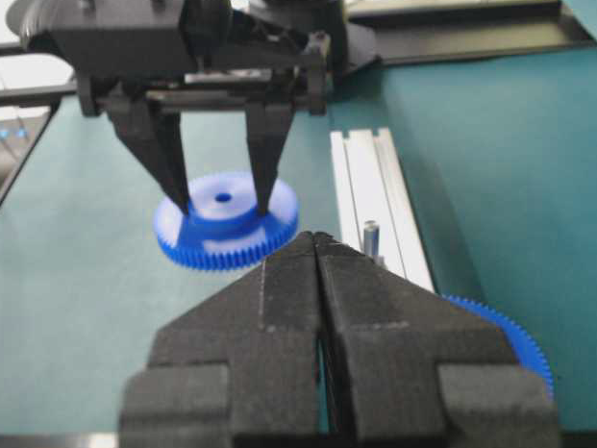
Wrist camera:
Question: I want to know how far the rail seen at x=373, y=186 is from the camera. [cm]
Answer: 66.3 cm

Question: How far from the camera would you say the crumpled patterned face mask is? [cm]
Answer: Not in frame

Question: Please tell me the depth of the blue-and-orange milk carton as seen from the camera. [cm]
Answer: Blue-and-orange milk carton not visible

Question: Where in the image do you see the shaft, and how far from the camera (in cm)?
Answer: x=372, y=238, 48.9 cm

